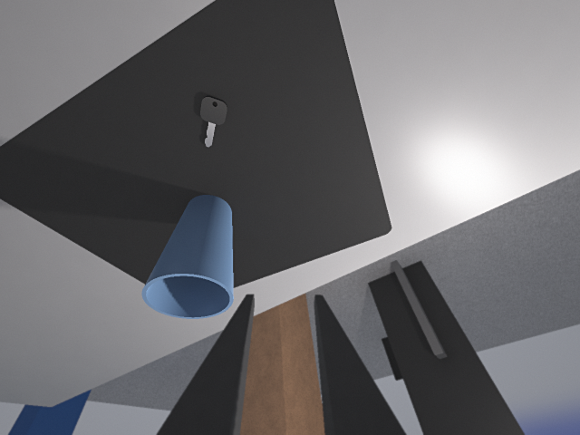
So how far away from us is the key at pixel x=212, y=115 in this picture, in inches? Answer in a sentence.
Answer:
The camera is separated from the key at pixel x=212, y=115 by 8.0 in.
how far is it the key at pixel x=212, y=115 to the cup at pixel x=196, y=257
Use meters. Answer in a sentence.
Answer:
The distance of the key at pixel x=212, y=115 from the cup at pixel x=196, y=257 is about 0.117 m.
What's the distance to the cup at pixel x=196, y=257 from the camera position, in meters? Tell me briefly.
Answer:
The depth of the cup at pixel x=196, y=257 is 0.190 m.
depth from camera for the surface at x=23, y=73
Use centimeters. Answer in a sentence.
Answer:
The distance from the camera to the surface at x=23, y=73 is 17.7 cm.
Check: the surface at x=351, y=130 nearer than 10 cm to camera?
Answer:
No
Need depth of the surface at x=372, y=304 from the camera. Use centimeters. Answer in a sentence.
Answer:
The z-distance from the camera to the surface at x=372, y=304 is 221.6 cm.
